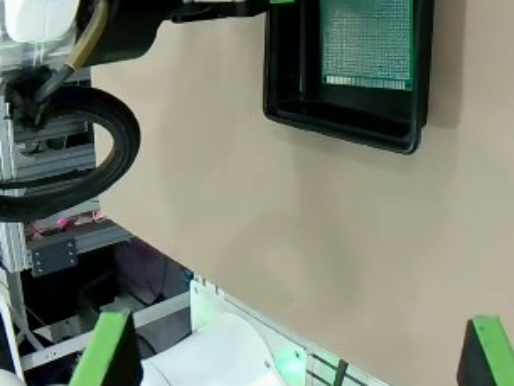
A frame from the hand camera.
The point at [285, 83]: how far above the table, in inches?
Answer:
0.7 inches
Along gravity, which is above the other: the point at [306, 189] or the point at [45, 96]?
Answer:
The point at [45, 96]
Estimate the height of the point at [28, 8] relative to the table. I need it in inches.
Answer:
8.9 inches
